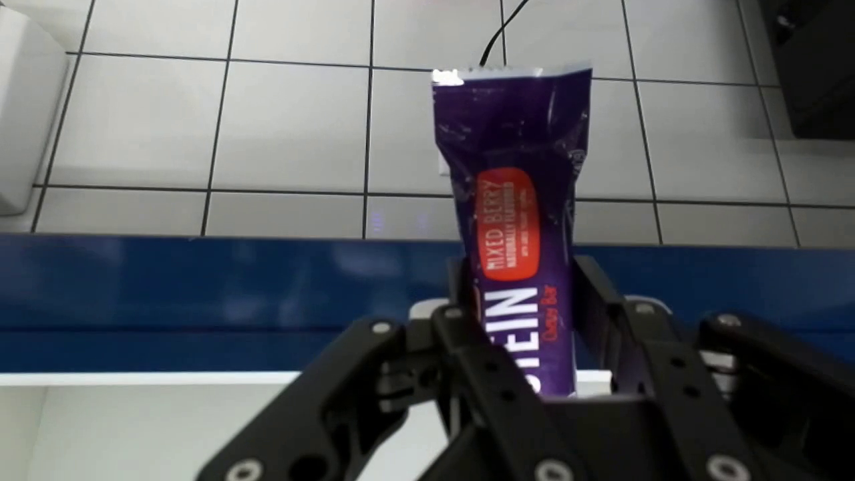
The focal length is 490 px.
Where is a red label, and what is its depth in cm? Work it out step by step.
Location: (505, 199)
Endpoints: (504, 167), (511, 280)
Span in the image = sqrt((511 - 504)**2 + (280 - 167)**2) = 113 px
Physical span ~ 3.5 cm
Distance = focal length * physical span / span in the image = 490 * 3.5 / 113 = 15.2 cm
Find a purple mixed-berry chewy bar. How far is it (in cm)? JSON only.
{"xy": [511, 114], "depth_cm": 14.2}
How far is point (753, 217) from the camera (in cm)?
69.0
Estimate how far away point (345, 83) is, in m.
0.697
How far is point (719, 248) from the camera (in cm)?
29.9
